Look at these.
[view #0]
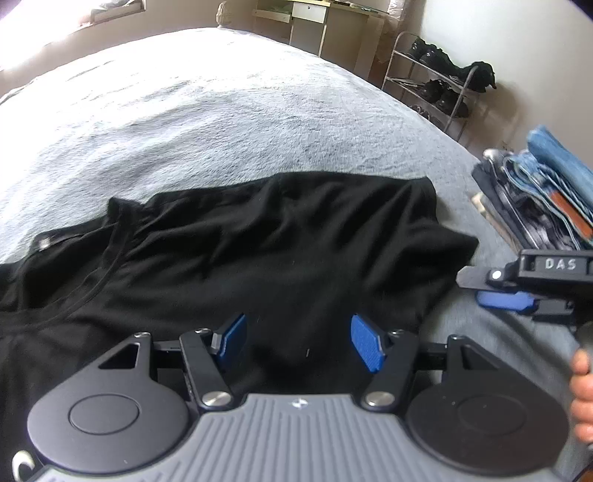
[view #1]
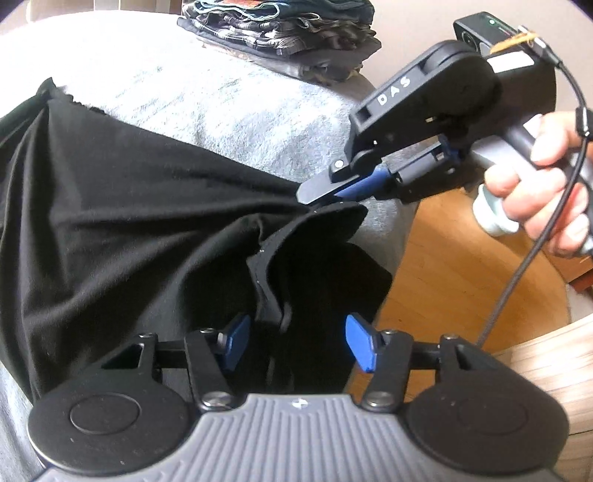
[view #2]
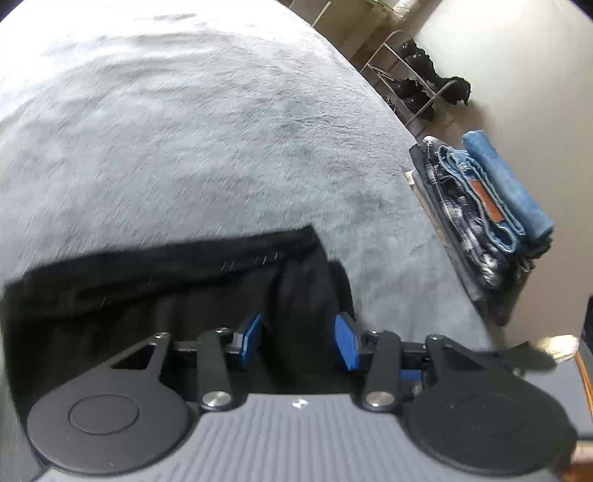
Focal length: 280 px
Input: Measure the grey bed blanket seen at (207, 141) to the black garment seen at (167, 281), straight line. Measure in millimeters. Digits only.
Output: 138
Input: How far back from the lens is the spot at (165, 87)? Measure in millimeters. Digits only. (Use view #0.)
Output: 393
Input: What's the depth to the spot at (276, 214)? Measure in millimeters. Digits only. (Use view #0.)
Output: 237
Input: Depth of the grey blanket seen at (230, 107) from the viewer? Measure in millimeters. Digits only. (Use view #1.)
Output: 265
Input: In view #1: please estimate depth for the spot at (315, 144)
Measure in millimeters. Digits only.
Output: 270
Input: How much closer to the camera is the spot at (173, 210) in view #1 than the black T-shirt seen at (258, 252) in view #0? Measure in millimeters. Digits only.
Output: 41
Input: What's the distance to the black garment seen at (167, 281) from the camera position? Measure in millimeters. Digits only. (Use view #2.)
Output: 160
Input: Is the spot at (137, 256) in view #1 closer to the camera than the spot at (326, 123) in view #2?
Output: yes
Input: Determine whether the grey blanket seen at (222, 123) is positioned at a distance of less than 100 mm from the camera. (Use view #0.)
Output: no
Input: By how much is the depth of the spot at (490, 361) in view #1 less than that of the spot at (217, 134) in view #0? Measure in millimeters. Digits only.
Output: 244
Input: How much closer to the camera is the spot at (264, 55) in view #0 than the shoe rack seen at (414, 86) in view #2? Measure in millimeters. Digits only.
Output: 452
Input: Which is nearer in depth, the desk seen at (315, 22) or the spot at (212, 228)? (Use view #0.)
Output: spot at (212, 228)
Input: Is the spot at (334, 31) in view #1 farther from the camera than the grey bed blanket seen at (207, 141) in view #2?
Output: yes
